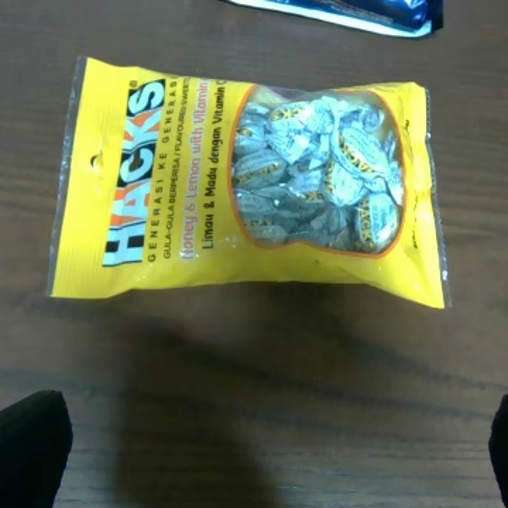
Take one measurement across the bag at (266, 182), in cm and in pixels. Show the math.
Actual span ≈ 16.7 cm
Endpoints: (61, 178), (435, 187)
Span in pixels = √((435 − 61)² + (187 − 178)²) = 374 px
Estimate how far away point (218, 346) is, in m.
0.196
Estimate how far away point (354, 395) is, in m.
0.194
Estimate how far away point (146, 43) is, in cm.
25.0
